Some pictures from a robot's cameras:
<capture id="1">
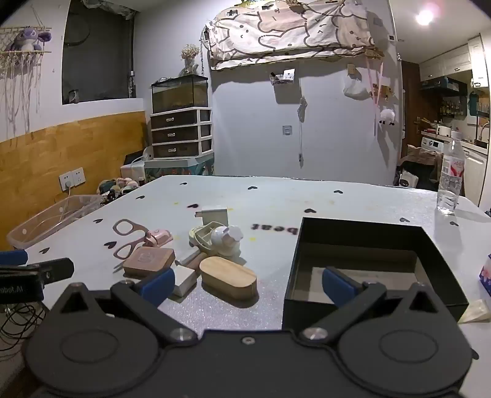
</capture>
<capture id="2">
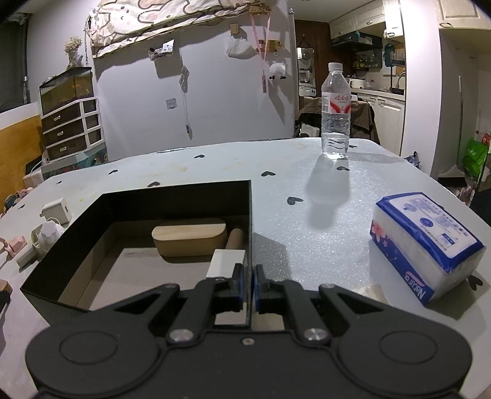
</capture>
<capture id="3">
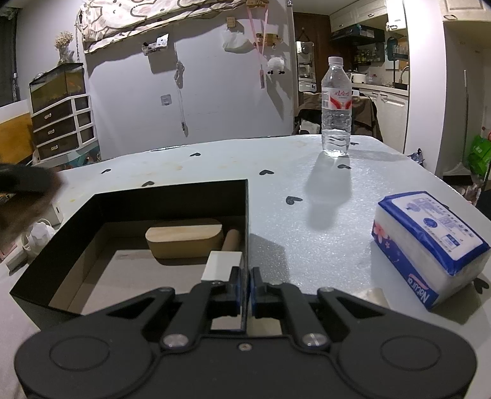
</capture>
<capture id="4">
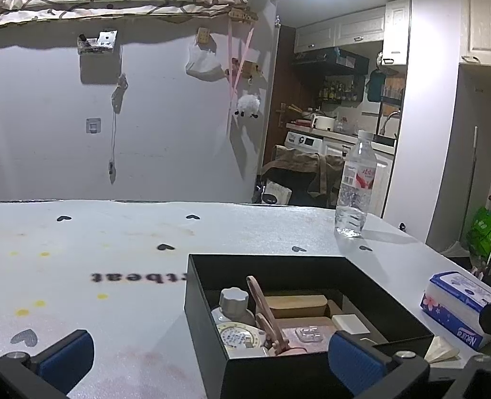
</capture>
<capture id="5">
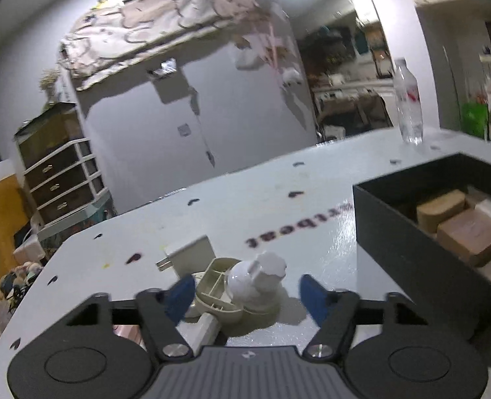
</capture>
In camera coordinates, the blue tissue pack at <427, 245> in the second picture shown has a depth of 15.5 centimeters.
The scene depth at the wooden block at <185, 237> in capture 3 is 23.6 centimeters.
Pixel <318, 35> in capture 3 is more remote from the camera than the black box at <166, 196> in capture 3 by 235.7 centimeters.
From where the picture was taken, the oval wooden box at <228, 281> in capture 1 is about 27.6 centimeters away.
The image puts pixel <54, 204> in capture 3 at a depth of 32.6 centimeters.
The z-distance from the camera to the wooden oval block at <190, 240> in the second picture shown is 23.3 centimeters.
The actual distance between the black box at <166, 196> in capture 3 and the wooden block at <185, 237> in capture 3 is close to 5.5 centimeters.
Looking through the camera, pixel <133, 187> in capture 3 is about 43.7 centimeters away.
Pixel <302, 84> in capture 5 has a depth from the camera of 115.4 centimeters.
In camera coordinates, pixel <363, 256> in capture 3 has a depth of 22.3 centimeters.
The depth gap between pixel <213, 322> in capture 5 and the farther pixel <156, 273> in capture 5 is 12.5 centimeters.
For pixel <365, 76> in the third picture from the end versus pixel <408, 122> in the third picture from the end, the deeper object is pixel <365, 76> in the third picture from the end.
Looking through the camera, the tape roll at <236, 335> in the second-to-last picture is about 32.1 centimeters away.
